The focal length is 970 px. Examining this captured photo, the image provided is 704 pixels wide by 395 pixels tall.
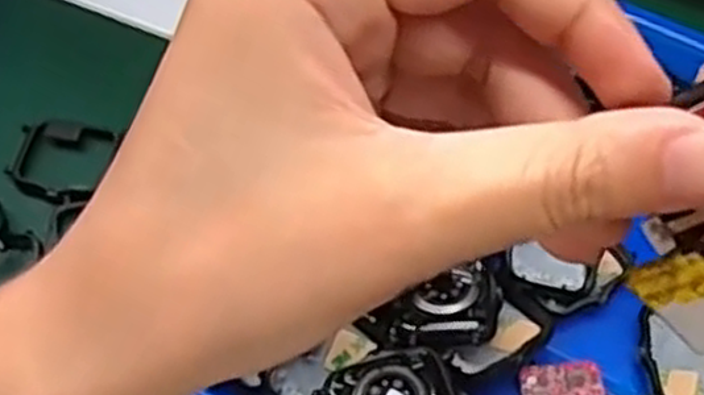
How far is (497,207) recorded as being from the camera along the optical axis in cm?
15.0

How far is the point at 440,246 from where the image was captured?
150 millimetres

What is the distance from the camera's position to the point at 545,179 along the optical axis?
149 mm

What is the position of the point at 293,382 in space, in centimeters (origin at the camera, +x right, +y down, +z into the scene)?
(-2.0, 6.2, 32.4)

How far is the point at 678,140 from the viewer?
0.487 ft

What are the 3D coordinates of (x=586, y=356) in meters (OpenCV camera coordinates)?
(0.085, 0.058, 0.351)

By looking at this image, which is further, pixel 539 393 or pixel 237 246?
pixel 539 393

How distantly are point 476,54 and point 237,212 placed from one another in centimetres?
5.8

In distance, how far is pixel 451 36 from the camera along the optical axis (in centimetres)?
17.6

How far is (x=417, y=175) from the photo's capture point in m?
0.149

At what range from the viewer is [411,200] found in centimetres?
14.8

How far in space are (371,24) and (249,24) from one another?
0.021 m

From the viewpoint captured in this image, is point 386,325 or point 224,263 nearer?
point 224,263

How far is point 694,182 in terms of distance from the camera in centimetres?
15.0

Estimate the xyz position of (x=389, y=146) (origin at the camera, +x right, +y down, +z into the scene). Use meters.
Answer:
(0.006, -0.008, 0.150)

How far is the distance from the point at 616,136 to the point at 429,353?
0.190 meters

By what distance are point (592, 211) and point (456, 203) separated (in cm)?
2.2

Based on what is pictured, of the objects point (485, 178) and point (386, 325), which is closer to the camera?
point (485, 178)

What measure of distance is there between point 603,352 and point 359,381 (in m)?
0.094

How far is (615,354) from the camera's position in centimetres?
34.9
